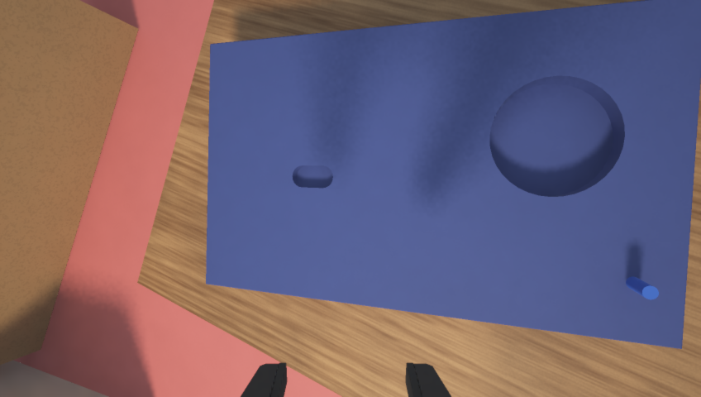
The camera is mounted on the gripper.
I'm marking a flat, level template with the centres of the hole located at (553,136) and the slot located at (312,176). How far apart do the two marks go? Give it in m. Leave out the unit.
0.102

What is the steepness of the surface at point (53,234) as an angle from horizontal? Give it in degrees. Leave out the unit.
90

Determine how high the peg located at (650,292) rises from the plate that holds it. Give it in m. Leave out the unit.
0.013

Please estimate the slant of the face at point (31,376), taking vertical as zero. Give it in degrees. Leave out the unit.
0

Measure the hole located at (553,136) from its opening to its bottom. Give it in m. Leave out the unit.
0.012

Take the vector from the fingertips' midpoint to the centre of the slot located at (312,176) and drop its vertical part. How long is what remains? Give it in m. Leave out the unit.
0.069

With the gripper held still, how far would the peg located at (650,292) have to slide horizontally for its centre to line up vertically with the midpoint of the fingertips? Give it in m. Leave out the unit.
0.093

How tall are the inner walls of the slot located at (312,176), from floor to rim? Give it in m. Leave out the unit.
0.005

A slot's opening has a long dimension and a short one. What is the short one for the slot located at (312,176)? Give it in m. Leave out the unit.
0.010

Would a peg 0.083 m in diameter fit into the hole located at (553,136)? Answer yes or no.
No

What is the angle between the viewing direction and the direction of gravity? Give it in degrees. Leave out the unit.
18

